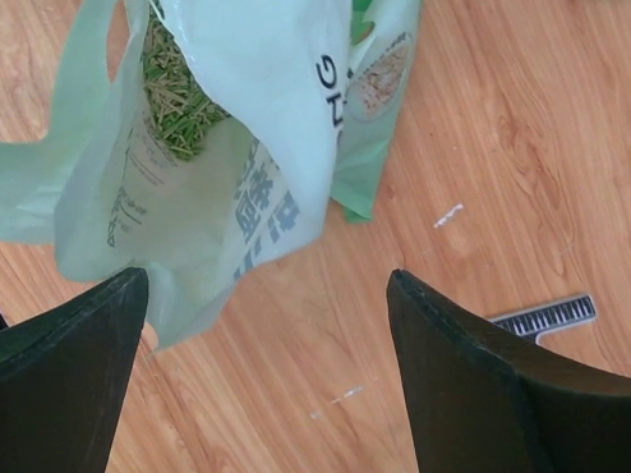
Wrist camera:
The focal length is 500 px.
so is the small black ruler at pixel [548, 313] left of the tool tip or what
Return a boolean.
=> False
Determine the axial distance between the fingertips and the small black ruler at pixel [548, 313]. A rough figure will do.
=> About 10 cm.
